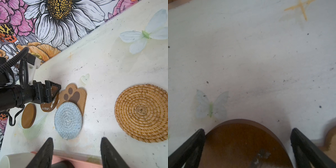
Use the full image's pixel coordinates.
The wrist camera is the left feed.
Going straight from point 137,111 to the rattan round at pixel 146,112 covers 1.7 centimeters.
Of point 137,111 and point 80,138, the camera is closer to point 137,111.
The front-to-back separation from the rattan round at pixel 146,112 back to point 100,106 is 5.7 centimeters.
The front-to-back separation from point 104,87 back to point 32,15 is 6.1 centimeters.
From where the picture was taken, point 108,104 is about 24.5 centimeters away.
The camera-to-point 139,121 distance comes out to 19.7 centimeters.
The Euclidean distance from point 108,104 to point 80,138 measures 11.6 centimeters.
